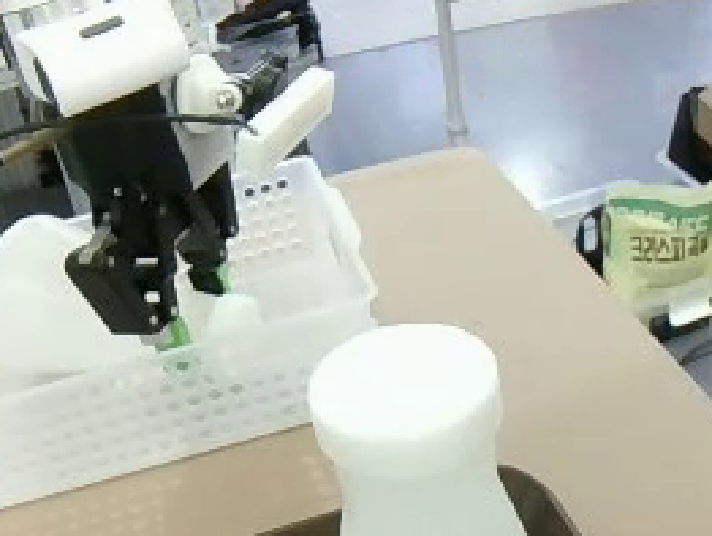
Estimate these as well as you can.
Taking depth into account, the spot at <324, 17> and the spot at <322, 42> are 15.2 in apart.
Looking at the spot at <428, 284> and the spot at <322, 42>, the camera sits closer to the spot at <428, 284>.
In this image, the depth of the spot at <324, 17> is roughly 173.5 in.
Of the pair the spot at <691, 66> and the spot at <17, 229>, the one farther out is the spot at <691, 66>.
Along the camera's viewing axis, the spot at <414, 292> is 24.8 in out.
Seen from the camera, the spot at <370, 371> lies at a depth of 10.1 in.
